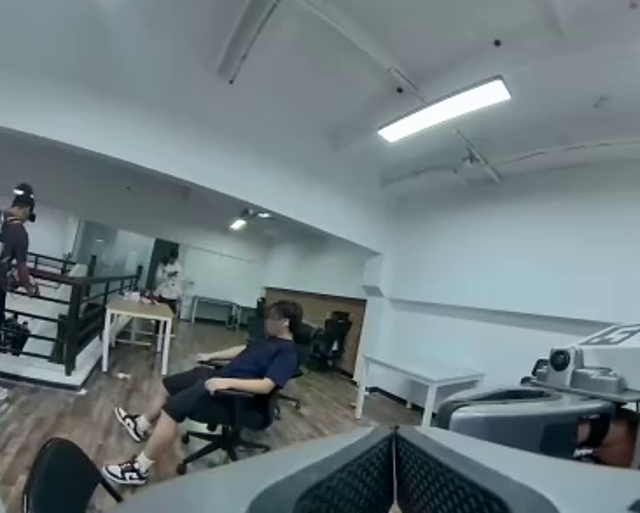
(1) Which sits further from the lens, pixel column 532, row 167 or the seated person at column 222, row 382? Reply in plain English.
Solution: Of the seated person at column 222, row 382 and pixel column 532, row 167, the camera is farther from pixel column 532, row 167.
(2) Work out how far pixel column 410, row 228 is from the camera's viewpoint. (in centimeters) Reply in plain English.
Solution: Measured from the camera, pixel column 410, row 228 is 375.3 centimeters away.
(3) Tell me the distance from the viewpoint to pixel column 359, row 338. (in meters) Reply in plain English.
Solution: From the lens, pixel column 359, row 338 is about 4.188 meters away.
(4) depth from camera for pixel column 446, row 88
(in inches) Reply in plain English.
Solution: Measured from the camera, pixel column 446, row 88 is 82.8 inches away.
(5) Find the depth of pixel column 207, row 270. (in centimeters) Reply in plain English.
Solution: The z-distance from the camera to pixel column 207, row 270 is 622.9 centimeters.
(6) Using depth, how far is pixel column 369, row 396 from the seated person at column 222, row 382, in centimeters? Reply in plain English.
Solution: The segment joining pixel column 369, row 396 and the seated person at column 222, row 382 has a length of 264.3 centimeters.
